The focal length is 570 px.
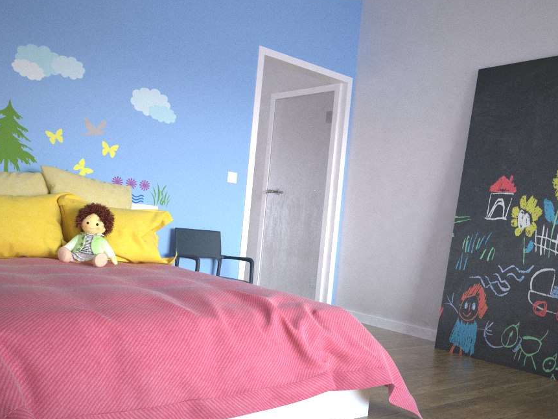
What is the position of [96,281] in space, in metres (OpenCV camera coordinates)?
(-0.69, 0.27, 2.19)

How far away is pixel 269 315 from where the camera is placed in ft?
6.71

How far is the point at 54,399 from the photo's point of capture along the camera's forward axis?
1472mm

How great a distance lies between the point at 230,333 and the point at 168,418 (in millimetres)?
353

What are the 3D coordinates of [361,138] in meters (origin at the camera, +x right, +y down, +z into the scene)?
(0.72, -0.62, 5.06)

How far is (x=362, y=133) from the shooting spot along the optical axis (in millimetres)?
5052

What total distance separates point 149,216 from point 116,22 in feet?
4.52

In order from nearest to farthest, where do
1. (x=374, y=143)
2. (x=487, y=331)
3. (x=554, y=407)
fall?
(x=554, y=407), (x=487, y=331), (x=374, y=143)

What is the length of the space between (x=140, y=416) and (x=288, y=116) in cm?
433

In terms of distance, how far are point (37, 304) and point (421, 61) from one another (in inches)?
148

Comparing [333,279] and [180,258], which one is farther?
[333,279]

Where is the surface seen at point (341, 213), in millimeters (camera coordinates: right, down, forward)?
(559, 33, 5146)

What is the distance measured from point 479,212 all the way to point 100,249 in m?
2.49

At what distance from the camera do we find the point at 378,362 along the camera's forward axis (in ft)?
6.95

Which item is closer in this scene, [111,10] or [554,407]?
[554,407]

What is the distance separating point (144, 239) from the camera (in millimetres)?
3228

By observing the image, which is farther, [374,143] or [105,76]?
[374,143]

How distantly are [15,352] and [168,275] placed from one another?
4.11 feet

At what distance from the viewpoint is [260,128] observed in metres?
6.26

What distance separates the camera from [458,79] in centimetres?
432

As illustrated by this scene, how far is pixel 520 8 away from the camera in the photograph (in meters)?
3.99

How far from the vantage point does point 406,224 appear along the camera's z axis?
4570 mm

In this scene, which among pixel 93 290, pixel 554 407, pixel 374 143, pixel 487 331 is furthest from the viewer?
pixel 374 143
